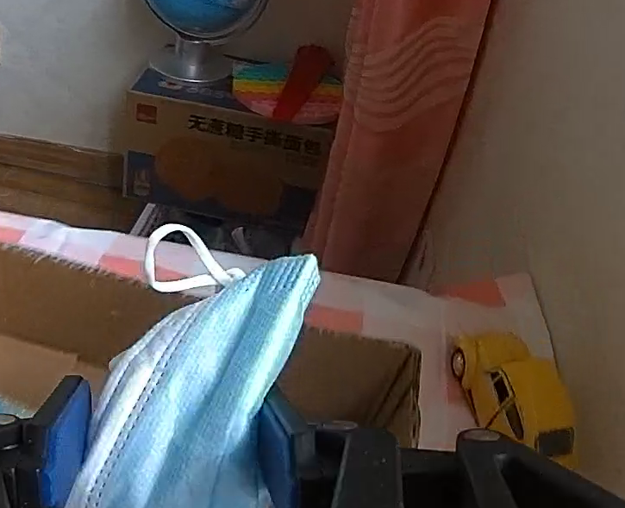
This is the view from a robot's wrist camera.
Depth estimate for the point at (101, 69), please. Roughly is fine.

Roughly 1.19 metres

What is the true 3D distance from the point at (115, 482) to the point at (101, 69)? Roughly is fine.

Roughly 1.21 metres

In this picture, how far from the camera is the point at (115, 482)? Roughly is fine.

Roughly 0.11 metres

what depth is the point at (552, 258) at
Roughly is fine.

Roughly 0.45 metres

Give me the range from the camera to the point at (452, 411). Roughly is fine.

Roughly 0.36 metres

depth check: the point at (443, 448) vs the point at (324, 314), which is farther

The point at (324, 314)

